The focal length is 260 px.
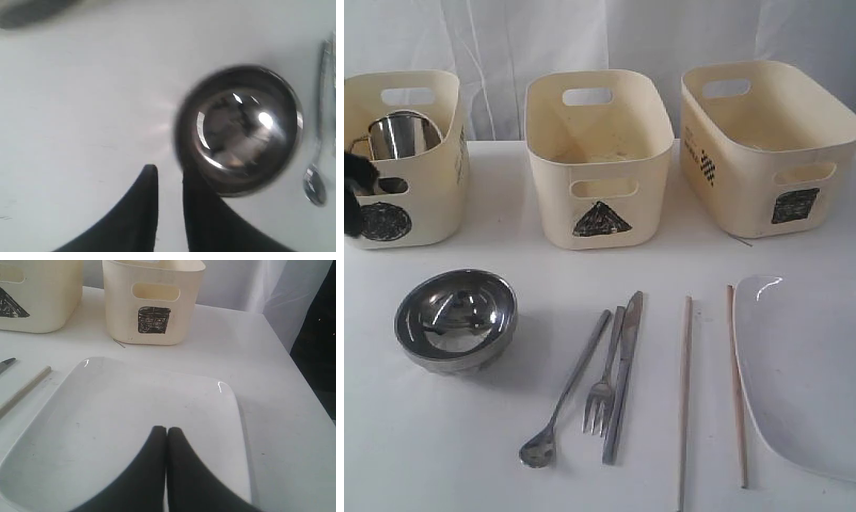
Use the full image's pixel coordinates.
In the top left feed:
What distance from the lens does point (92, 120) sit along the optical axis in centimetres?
26.9

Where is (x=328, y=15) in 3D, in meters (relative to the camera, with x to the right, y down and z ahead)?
(0.196, -0.121, 0.319)

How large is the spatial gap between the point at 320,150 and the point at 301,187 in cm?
5.1

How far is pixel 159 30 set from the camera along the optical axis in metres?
0.284

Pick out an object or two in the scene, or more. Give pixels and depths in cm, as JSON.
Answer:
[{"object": "bowl", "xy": [239, 129], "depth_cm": 25.9}]

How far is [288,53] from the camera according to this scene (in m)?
0.310

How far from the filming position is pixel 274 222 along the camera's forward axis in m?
0.302

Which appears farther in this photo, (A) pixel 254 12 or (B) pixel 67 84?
(A) pixel 254 12

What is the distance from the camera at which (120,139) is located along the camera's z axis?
10.75 inches

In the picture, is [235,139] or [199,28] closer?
[235,139]

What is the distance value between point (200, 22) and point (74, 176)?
21.4cm

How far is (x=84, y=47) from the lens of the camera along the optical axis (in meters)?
0.270

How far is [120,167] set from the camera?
0.272 metres

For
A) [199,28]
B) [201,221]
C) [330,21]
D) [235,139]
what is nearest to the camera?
[201,221]

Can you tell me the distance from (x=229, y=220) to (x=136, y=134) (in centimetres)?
20.9

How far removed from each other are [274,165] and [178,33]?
170 millimetres

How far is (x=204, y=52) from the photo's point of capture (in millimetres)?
293

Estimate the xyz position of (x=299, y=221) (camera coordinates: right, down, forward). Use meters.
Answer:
(0.155, 0.126, 0.307)
